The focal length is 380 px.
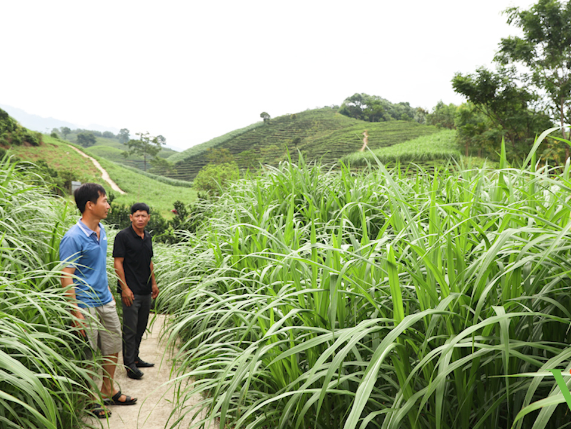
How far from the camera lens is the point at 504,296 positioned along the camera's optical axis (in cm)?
112

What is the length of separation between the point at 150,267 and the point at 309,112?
200 ft

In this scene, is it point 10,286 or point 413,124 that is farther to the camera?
point 413,124

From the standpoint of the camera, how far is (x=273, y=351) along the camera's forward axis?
157 centimetres

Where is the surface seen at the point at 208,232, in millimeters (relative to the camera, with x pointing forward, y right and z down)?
(3570, -706, 163)

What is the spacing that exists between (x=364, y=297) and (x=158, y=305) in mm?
3629

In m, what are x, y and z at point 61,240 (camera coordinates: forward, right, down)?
(2.48, -1.39, 0.16)

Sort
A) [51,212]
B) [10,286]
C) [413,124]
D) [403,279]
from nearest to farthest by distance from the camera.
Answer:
[403,279]
[10,286]
[51,212]
[413,124]

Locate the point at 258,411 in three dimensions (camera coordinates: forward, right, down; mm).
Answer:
(1713, -117, 886)

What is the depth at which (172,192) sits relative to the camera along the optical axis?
30077 millimetres

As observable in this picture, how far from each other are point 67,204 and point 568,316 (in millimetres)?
3265

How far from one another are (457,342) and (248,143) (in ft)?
175

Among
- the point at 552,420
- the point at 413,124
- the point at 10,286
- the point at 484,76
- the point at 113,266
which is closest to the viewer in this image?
the point at 552,420

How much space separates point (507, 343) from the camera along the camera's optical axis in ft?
3.01

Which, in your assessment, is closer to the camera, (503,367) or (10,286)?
(503,367)

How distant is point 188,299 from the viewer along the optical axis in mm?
2159

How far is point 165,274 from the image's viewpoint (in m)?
4.32

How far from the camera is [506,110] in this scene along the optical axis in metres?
19.4

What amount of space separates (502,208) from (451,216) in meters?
0.22

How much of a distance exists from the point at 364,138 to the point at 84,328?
39890mm

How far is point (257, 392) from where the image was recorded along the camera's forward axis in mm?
1592

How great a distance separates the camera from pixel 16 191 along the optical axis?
3005mm
